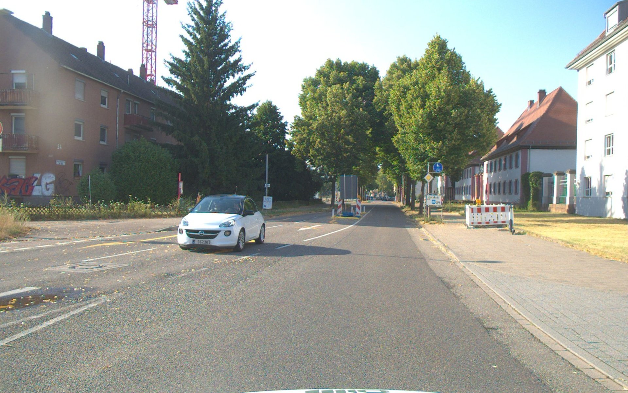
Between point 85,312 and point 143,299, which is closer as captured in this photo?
point 85,312

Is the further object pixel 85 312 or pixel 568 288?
pixel 568 288

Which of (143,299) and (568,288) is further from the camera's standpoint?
(568,288)

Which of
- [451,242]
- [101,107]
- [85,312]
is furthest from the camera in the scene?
[101,107]

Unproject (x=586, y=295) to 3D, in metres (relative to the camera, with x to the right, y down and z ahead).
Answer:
(4.41, 1.61, 8.72)

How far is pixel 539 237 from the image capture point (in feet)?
67.2

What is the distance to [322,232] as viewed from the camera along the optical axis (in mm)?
22226

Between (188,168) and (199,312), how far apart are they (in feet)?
121

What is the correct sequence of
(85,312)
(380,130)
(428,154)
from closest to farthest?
(85,312), (428,154), (380,130)

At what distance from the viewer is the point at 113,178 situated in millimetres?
38731

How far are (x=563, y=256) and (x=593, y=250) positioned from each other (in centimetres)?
180

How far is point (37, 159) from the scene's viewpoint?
1405 inches

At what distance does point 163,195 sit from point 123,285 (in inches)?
1246

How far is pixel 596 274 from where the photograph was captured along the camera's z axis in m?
11.1

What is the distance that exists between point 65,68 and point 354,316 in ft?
114

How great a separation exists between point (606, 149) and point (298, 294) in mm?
35958

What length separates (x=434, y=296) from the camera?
864 centimetres

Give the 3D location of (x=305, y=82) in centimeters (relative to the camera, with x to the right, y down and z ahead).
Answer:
(-169, -1358, 6818)

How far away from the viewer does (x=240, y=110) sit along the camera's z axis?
151 feet

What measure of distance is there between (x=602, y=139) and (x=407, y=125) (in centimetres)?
1551

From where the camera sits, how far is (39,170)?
115 ft

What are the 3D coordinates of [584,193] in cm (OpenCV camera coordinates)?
(2060, -2, 4104)

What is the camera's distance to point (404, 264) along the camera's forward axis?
12.6 m
